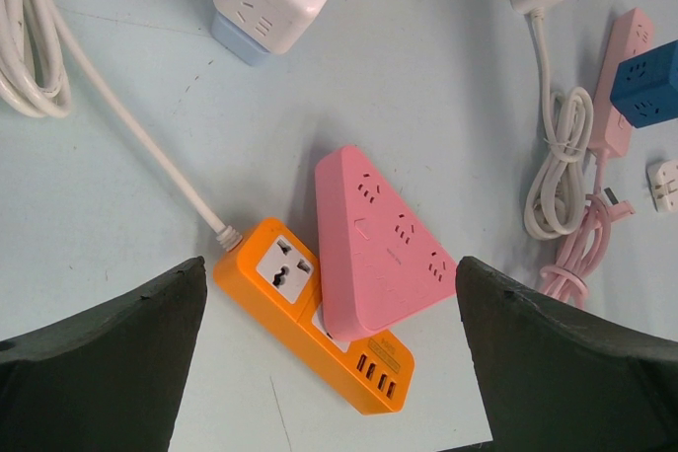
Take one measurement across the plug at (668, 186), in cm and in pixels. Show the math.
Real span ≈ 6.5 cm
Opposite edges: (664, 162), (674, 212)
Span in pixels = √((674 - 664)² + (212 - 162)²) = 51 px
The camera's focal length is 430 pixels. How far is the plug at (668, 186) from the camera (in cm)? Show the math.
Distance from the camera = focal length × real span / span in pixels = 430 × 6.5 / 51 = 54.8 cm
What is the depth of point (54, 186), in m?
0.247
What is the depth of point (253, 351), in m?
0.292
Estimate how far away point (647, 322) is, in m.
0.515
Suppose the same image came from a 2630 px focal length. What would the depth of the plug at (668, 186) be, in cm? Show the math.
Distance from the camera = focal length × real span / span in pixels = 2630 × 6.5 / 51 = 335.2 cm
